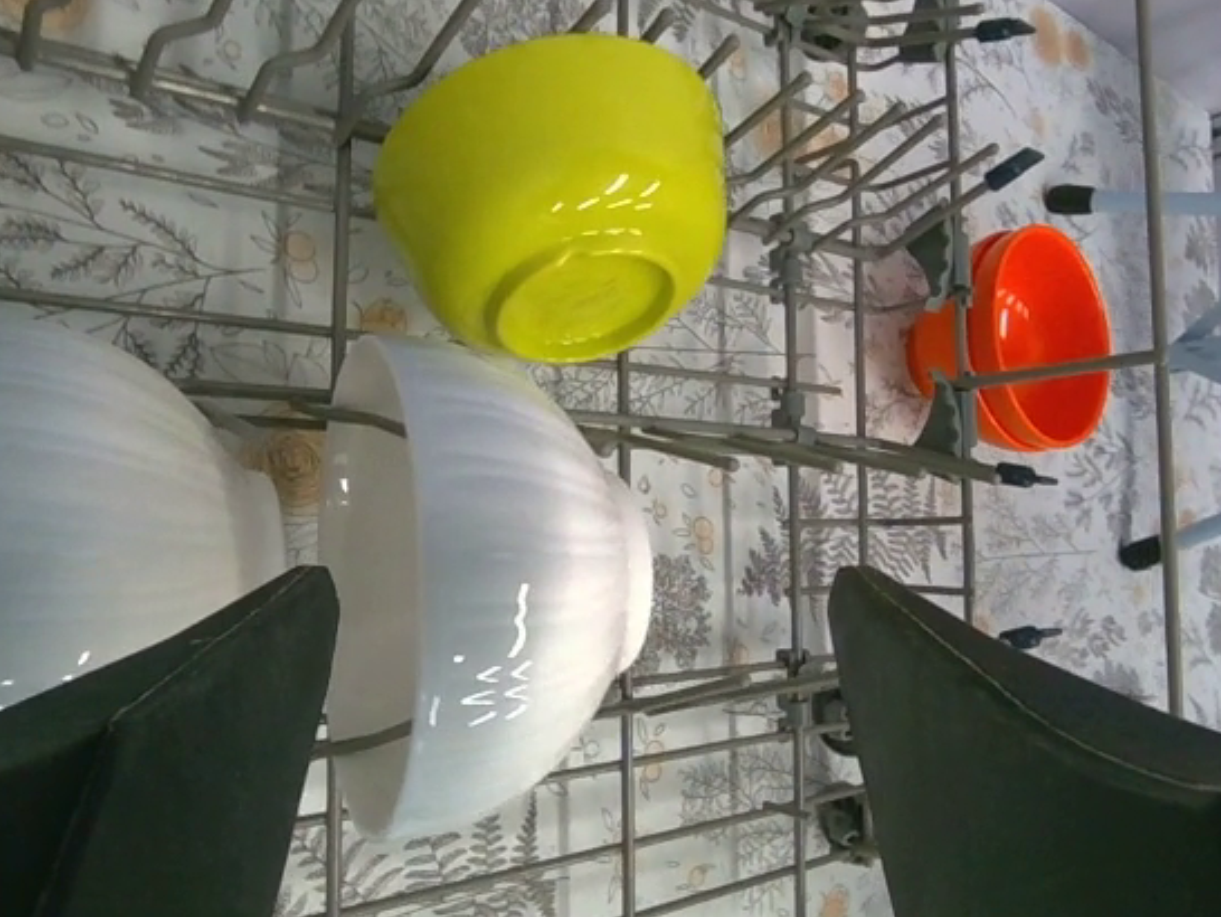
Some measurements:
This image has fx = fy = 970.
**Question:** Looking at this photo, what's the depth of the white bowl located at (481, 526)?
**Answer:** 18.4 cm.

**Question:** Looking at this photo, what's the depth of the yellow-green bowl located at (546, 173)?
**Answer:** 25.2 cm.

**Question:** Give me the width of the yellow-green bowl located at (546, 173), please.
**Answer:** 10.0 cm.

